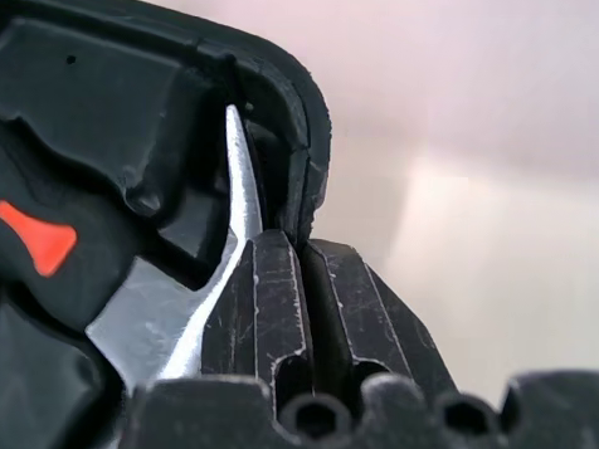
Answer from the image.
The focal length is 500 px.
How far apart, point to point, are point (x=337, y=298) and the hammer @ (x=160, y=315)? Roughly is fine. I'd say 4 centimetres.
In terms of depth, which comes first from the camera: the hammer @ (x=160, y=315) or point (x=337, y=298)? Point (x=337, y=298) is closer to the camera.
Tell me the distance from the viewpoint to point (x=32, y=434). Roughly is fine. Somewhere near 10 centimetres.
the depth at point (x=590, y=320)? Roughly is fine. I'd say 16 centimetres.
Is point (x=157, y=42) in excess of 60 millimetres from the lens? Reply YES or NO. YES
